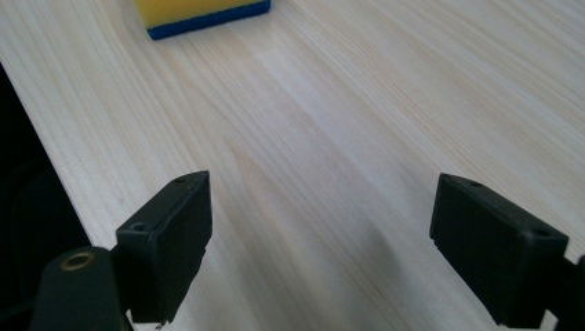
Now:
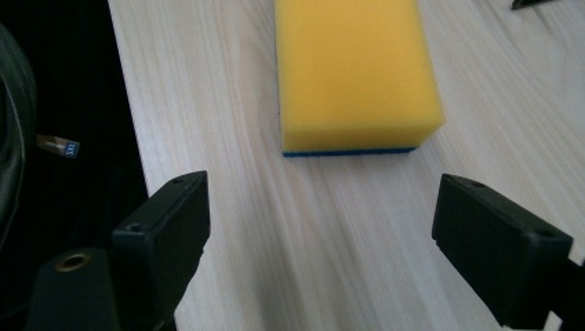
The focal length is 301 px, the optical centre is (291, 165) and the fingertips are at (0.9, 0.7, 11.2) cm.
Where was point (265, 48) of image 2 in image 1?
out of view
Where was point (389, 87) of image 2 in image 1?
out of view
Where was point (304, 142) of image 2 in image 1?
[161, 12]
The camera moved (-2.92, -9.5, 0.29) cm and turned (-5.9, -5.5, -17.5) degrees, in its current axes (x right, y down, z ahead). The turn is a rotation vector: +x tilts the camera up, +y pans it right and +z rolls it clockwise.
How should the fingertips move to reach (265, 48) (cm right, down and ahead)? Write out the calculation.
In image 1: out of view, so can't triangulate
Depth by eye ≈ 17.3 cm
Right of the camera = (x − centre x) × depth / focal length = (265 − 291) × 17.3 / 301 = -1.5 cm
Down from the camera = (y − centre y) × depth / focal length = (48 − 165) × 17.3 / 301 = -6.7 cm
From the fingertips = (right, down, depth) − fingertips = (-1.5, -6.7, 17.3) − (0.9, 0.7, 11.2) = (-2.4, -7.4, 6.1) cm
Between the fingers? no
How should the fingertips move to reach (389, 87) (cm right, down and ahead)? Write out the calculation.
In image 1: out of view, so can't triangulate
Depth by eye ≈ 12.9 cm
Right of the camera = (x − centre x) × depth / focal length = (389 − 291) × 12.9 / 301 = 4.2 cm
Down from the camera = (y − centre y) × depth / focal length = (87 − 165) × 12.9 / 301 = -3.3 cm
From the fingertips = (right, down, depth) − fingertips = (4.2, -3.3, 12.9) − (0.9, 0.7, 11.2) = (3.3, -4.0, 1.7) cm
Between the fingers? no
